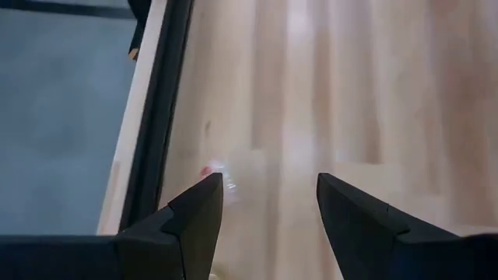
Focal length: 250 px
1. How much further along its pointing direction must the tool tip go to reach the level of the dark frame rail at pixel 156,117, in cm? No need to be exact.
Roughly 11 centimetres ahead of the tips.
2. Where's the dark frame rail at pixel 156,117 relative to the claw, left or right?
For the dark frame rail at pixel 156,117, it's left.
